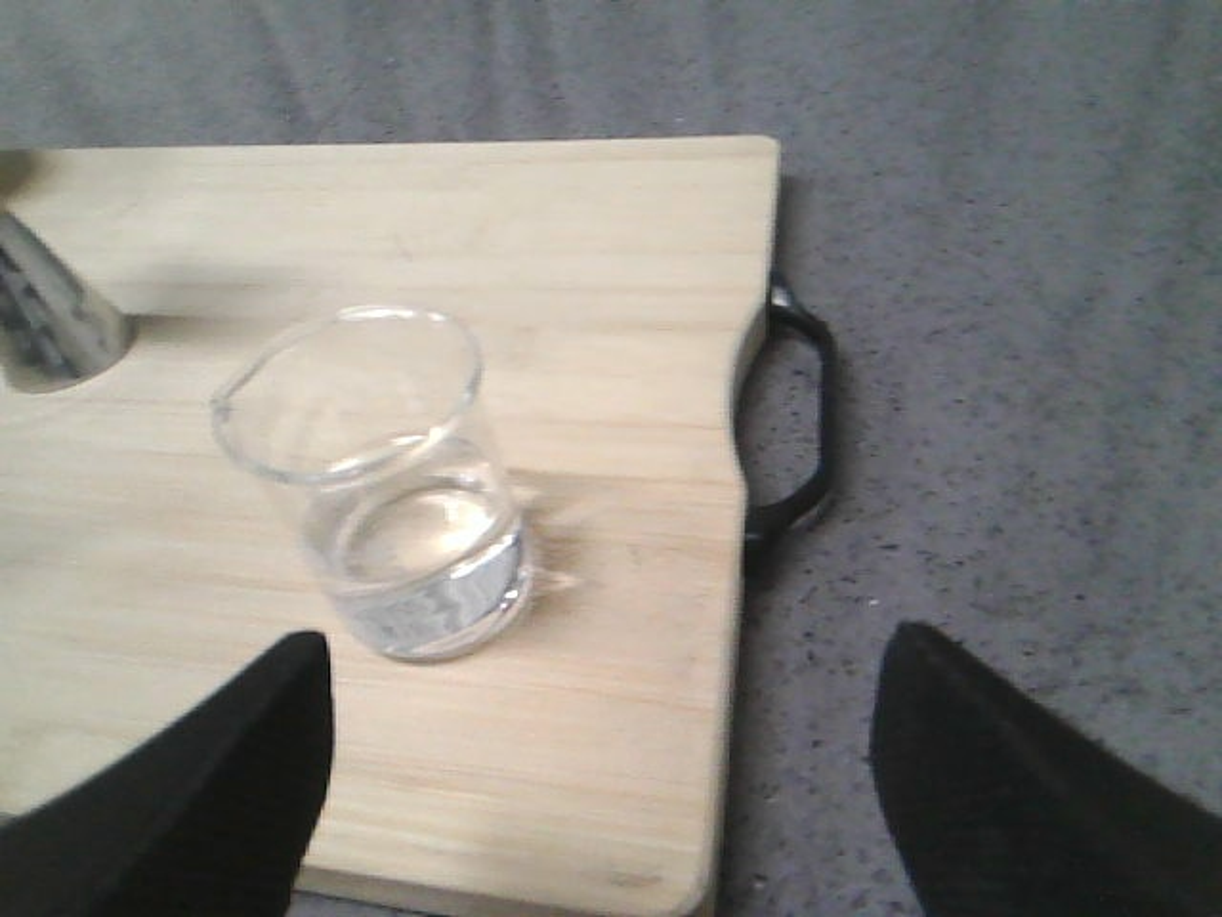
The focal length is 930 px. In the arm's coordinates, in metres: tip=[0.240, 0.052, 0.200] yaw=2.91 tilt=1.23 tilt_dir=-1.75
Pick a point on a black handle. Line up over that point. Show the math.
Black handle: pixel (770, 520)
Going straight down, the gripper lands at: (686, 904)
Error right in the image ≈ 0.027 m
Error up in the image ≈ 0.086 m
Image right, in the arm's axes = (cos(yaw), sin(yaw)) = (cos(2.91), sin(2.91)) = (-0.973, 0.230)
Image up, in the arm's axes = (-sin(yaw), cos(yaw)) = (-0.230, -0.973)
Move = error right × image right + error up × image up = 0.027 × (-0.973, 0.230) + 0.086 × (-0.230, -0.973) = (-0.046, -0.077) m
New position = tip + move = (0.240, 0.052) + (-0.046, -0.077) = (0.194, -0.025) m
Distance to move = √((-0.046)² + (-0.077)²) = 0.090 m
Lined up to begin with (within 0.02 m)? 0.090 ≥ 0.02, so no
